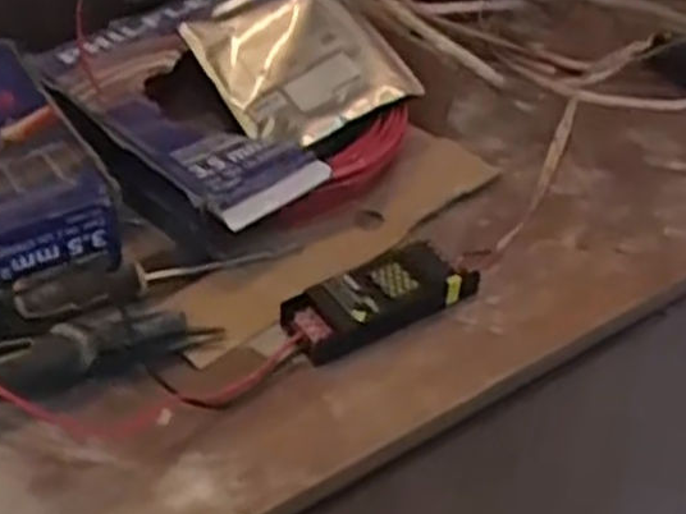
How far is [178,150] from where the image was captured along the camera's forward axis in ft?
2.532

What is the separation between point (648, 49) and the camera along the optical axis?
1.007 m

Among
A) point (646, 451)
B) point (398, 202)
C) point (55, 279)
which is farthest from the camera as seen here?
point (646, 451)

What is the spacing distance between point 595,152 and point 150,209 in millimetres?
386

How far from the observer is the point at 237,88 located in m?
0.868

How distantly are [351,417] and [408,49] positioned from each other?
1.213 feet

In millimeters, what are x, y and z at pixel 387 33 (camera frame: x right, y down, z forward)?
(39, -195, 897)

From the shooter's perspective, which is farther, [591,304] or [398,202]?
[398,202]

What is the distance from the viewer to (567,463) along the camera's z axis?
2.931ft

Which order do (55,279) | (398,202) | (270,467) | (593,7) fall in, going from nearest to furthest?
1. (270,467)
2. (55,279)
3. (398,202)
4. (593,7)

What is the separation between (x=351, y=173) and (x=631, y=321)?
9.32 inches

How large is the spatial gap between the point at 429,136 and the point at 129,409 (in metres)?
0.375

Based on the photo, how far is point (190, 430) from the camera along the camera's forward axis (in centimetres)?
65.9

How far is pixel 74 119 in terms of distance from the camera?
2.622 feet

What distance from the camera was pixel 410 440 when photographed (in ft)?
2.201

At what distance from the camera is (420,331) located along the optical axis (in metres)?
0.721

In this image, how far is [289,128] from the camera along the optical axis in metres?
0.844

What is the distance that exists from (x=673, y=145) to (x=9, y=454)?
611mm

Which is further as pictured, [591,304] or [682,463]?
[682,463]

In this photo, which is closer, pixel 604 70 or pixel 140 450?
pixel 140 450

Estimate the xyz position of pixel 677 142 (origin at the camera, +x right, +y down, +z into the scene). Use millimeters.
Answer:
(294, -101, 917)

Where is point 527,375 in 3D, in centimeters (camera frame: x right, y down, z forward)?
(12.7, 8.1, 71.9)

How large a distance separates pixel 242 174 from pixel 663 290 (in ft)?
1.080
